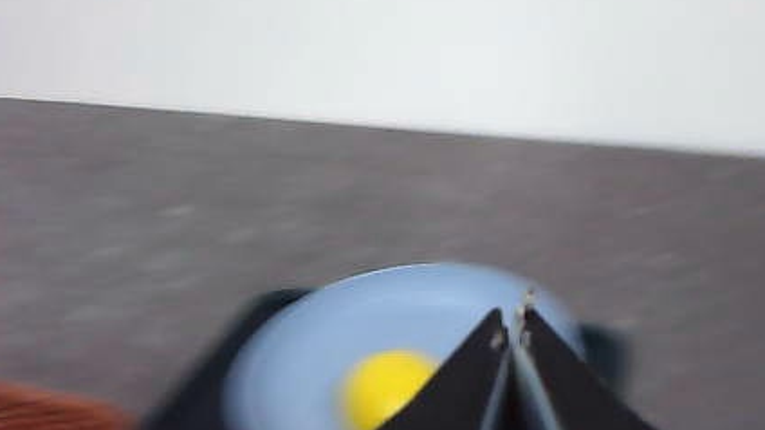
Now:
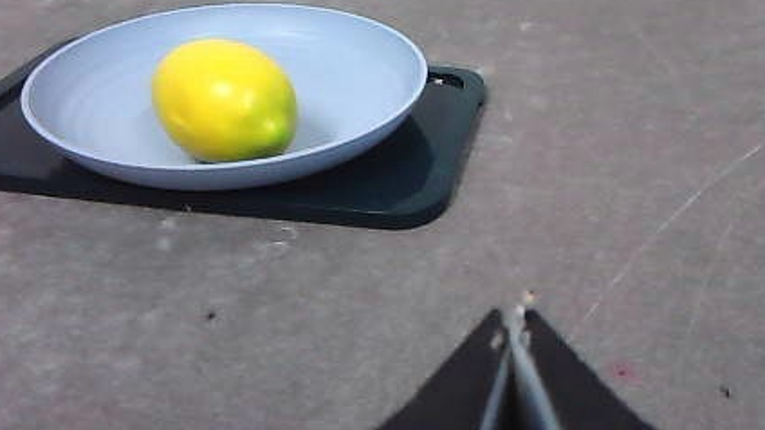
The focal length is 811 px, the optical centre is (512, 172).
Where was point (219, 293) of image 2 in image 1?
out of view
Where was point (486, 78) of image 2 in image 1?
[628, 334]
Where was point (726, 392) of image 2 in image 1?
out of view
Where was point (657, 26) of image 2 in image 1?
out of view
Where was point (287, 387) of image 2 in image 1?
out of view
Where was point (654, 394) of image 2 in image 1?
out of view
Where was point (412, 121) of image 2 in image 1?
hidden
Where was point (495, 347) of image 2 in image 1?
on the gripper
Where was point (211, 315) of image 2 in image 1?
out of view
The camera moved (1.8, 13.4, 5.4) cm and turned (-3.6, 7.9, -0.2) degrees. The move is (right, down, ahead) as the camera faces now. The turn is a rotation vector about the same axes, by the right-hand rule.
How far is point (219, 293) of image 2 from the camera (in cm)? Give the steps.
Same point in image 1: out of view, so can't triangulate
Estimated depth ~ 33.2 cm
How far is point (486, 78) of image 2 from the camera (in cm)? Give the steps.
Same point in image 1: (628, 334)
Lens distortion: small
With the camera's turn undone = (628, 334) rotated by (3.6, -7.9, 0.2) degrees = (514, 280)
Parallax in y = 280 - 78 = 202 px
Pixels from centre = 280 - 172 = 108 px
Depth = (focal length * move down - pixels from centre * move ahead) / parallax = (811 * 13.4 - 108 * 5.4) / 202 = (10867.4 - 583.2) / 202 = 10284.2 / 202 = 50.9 cm
